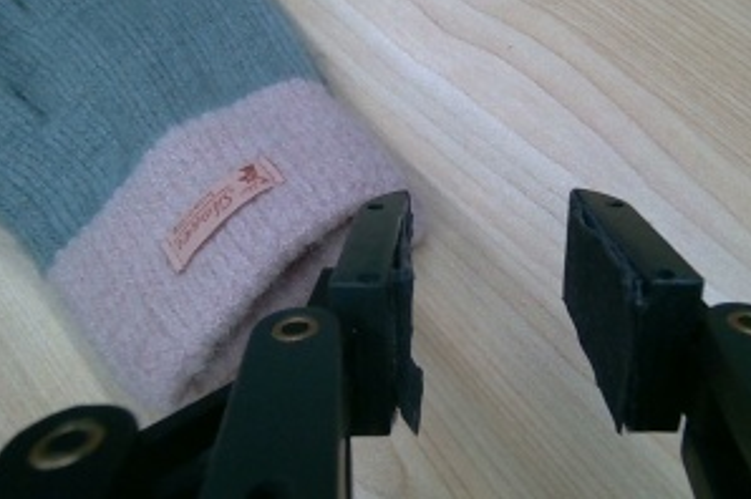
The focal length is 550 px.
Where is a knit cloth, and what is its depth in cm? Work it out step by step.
Location: (134, 51)
Opposite edges: (24, 245), (284, 14)
Span in pixels = sqrt((284 - 24)^2 + (245 - 14)^2) = 348 px
True span ≈ 10.1 cm
Depth = focal length * true span / span in pixels = 550 * 10.1 / 348 = 16.0 cm
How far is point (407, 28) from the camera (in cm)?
19.2
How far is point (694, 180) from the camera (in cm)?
17.3
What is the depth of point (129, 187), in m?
0.138
